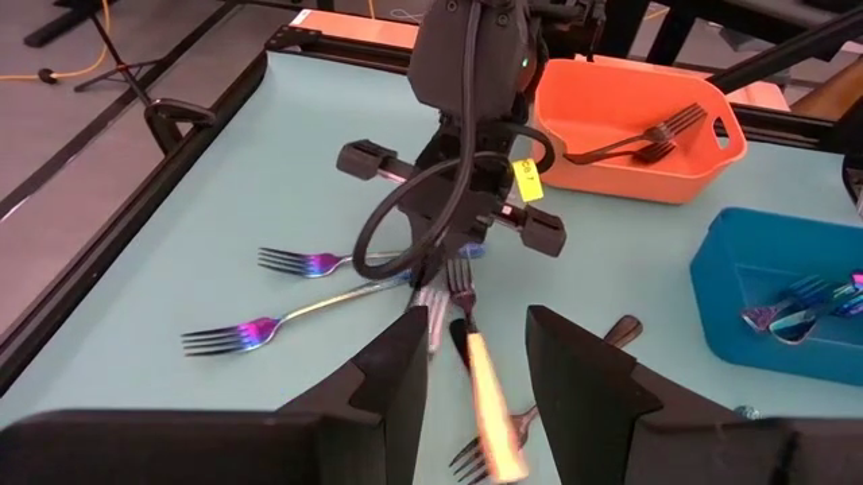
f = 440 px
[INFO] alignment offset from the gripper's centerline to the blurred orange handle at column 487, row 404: 2.7 cm right, then 15.9 cm down
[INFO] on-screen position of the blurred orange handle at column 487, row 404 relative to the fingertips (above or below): below
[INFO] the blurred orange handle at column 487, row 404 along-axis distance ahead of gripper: 16.0 cm
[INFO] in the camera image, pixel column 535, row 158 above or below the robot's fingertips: above
